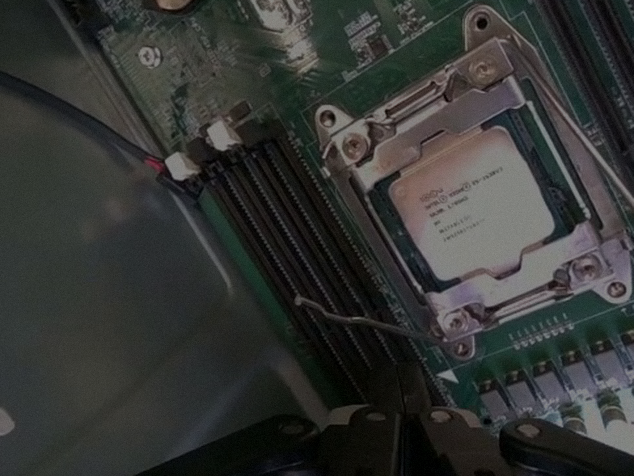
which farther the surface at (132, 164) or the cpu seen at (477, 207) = surface at (132, 164)
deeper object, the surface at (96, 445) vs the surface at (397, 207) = surface at (397, 207)
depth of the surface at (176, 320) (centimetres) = 17.2
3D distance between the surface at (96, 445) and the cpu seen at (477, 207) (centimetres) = 12.6
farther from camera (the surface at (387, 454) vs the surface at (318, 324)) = surface at (318, 324)
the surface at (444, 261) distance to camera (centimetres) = 17.0
